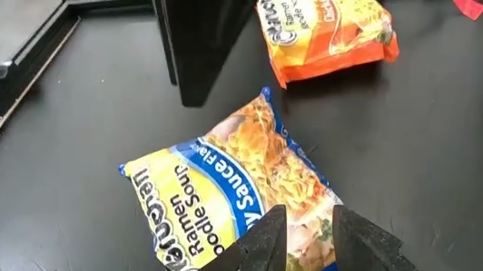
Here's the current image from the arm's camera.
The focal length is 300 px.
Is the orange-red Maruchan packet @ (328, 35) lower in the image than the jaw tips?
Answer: no
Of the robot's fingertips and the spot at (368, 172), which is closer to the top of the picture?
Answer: the spot at (368, 172)
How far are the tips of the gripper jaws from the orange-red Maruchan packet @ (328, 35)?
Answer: ~185 millimeters
